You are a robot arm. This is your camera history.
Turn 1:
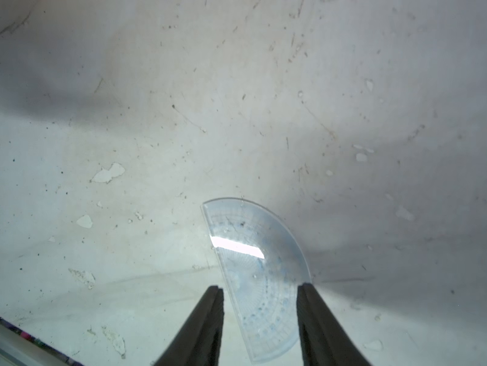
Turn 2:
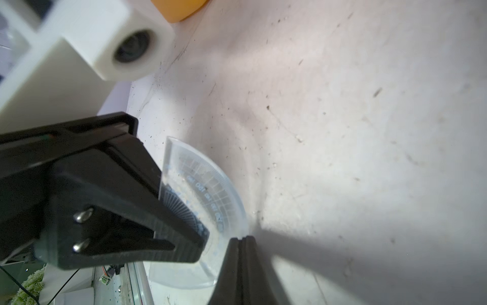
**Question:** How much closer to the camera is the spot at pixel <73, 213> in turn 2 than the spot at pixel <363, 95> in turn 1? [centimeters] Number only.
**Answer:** 2.2

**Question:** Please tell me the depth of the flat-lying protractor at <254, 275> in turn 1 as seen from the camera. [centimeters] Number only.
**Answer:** 13.6

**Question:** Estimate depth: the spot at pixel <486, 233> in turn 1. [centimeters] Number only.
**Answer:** 9.3

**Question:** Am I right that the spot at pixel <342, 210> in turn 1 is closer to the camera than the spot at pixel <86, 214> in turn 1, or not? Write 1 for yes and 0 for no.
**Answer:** 1

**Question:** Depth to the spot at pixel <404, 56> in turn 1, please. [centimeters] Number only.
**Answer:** 9.8

